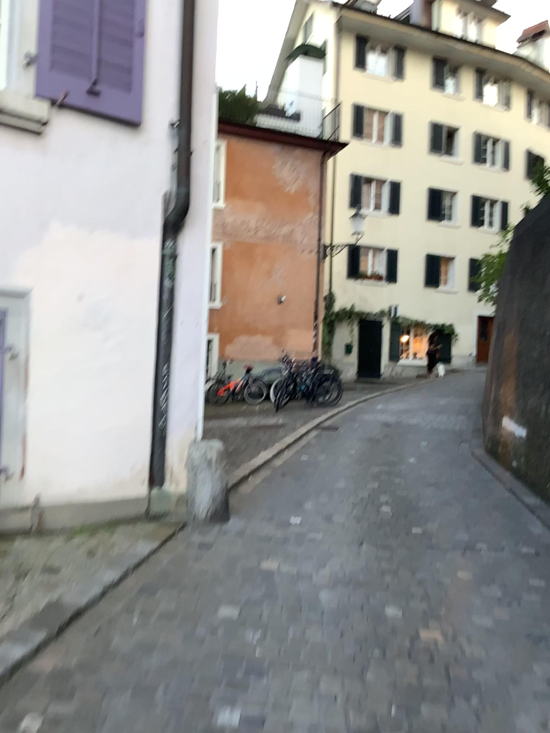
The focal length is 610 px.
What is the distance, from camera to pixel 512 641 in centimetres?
279

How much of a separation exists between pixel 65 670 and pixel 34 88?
3.16 metres

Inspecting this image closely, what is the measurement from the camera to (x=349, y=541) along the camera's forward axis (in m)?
4.04

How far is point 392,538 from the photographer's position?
13.6ft

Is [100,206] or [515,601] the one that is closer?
[515,601]

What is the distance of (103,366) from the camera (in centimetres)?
392

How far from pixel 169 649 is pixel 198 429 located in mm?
1986

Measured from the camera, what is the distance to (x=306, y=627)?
2.79 meters

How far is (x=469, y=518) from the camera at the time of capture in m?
4.65

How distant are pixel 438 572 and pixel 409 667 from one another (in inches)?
45.7

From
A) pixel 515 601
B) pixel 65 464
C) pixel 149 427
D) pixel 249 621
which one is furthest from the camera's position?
pixel 149 427

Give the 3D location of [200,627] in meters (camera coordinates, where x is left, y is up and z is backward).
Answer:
(0.33, -1.20, -2.72)

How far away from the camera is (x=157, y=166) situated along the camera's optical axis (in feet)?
13.6

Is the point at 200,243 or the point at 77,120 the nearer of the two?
the point at 77,120

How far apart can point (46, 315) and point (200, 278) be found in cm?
111

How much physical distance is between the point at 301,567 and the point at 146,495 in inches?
47.0

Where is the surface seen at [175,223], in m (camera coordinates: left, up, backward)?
(0.69, 0.94, -4.23)

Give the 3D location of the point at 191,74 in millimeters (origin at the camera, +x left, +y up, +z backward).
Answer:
(576, 1998, -4297)

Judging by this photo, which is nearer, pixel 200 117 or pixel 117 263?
pixel 117 263

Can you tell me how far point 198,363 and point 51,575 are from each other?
1719mm

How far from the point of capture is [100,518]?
153 inches

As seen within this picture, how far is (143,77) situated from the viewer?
407cm

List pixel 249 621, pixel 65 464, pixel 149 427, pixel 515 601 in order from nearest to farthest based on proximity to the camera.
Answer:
1. pixel 249 621
2. pixel 515 601
3. pixel 65 464
4. pixel 149 427
